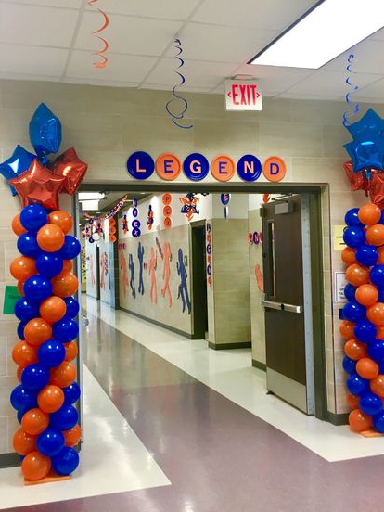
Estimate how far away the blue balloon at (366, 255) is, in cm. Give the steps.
Edges: (355, 255), (378, 255)
True span ≈ 19.6 cm
Span in the image = 378 − 355 = 23 px
Focal length ≈ 550 px
Depth = focal length × true span ÷ span in the image = 550 × 19.6 ÷ 23 = 468.7 cm
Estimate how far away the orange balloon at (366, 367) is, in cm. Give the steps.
Edges: (355, 368), (379, 368)
True span ≈ 19.8 cm
Span in the image = 379 − 355 = 24 px
Depth = focal length × true span ÷ span in the image = 550 × 19.8 ÷ 24 = 453.8 cm
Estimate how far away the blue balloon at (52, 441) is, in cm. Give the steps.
Edges: (50, 428), (51, 457)
True span ≈ 20.2 cm
Span in the image = √((51 − 50)² + (457 − 428)²) = 29 px
Depth = focal length × true span ÷ span in the image = 550 × 20.2 ÷ 29 = 383.1 cm
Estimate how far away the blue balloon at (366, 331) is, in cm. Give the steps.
Edges: (365, 320), (365, 343)
True span ≈ 19.8 cm
Span in the image = 343 − 320 = 23 px
Depth = focal length × true span ÷ span in the image = 550 × 19.8 ÷ 23 = 473.5 cm
